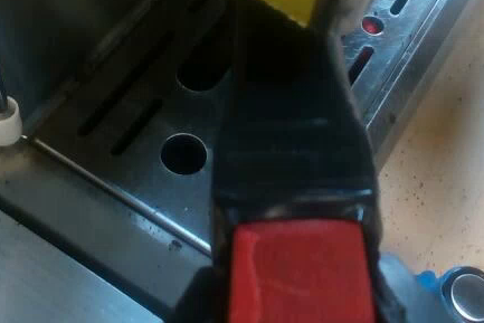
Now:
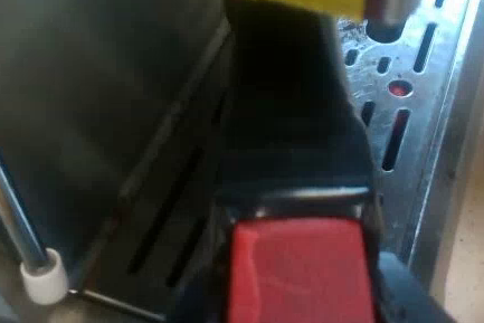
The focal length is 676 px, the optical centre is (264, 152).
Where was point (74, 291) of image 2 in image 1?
[25, 136]
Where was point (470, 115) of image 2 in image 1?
[427, 67]
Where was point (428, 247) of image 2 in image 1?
hidden
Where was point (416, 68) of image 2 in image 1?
[392, 10]
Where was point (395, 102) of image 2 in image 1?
[364, 38]
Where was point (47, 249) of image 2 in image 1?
[8, 98]
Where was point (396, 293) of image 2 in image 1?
on the gripper
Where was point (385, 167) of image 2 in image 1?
hidden
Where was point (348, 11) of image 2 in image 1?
[298, 16]
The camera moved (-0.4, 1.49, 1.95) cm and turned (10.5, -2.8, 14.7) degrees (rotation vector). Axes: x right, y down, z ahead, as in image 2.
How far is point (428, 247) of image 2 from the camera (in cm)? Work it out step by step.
Same point in image 1: hidden, so can't triangulate
Depth by eye: about 26.1 cm
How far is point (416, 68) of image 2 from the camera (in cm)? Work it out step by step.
Same point in image 1: (392, 10)
Lens distortion: small
Without the rotation = (392, 10) rotated by (-10.5, 2.8, -14.7) degrees = (398, 103)
Parallax in y = 103 - 68 = 35 px
Pixels from centre = 103 - 152 = -49 px
Depth = (focal length * move down - pixels from centre * move ahead) / parallax = (676 * 1.49 - (-49) * 1.95) / 35 = (1007.24 - (-95.55)) / 35 = 1102.79 / 35 = 31.5 cm
